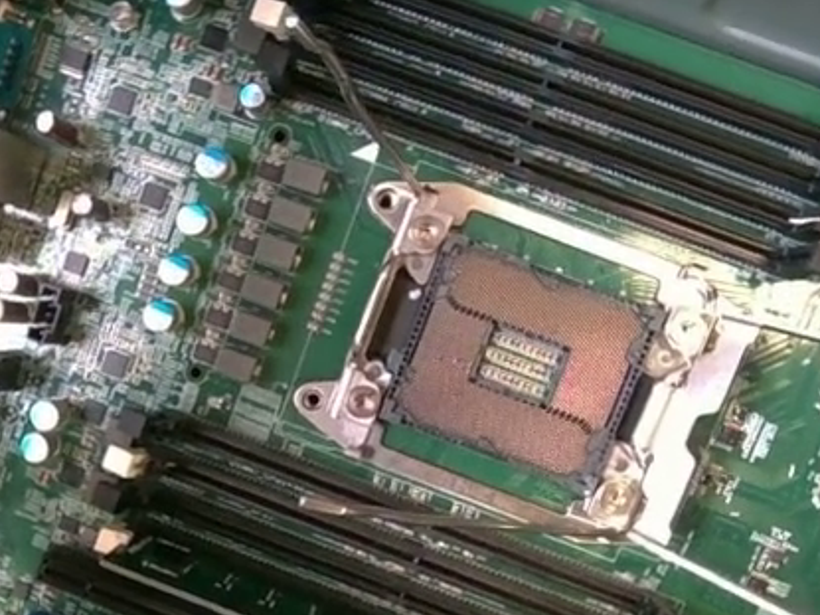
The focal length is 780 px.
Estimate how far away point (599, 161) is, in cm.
19.4
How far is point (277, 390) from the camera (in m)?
0.209
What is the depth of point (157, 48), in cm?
20.5
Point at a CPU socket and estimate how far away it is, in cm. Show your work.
Location: (522, 354)
Edges: (369, 306), (690, 428)
Span in the image = sqrt((690 - 369)^2 + (428 - 306)^2) = 343 px
Actual span: about 8.6 cm
Depth = focal length * actual span / span in the image = 780 * 8.6 / 343 = 19.6 cm
